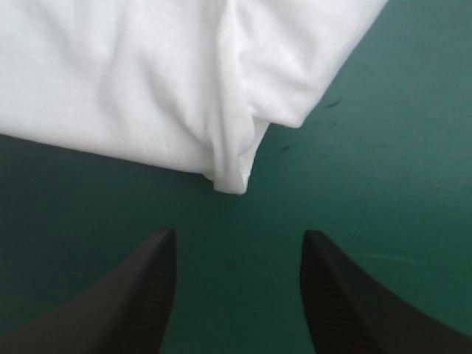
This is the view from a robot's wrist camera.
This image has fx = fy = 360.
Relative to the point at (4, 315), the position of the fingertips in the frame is higher.
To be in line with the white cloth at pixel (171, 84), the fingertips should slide 3.1 cm to the left.
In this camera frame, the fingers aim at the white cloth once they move up.
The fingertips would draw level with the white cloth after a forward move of 6.5 cm.
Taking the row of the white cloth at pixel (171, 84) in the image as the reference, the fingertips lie below it.
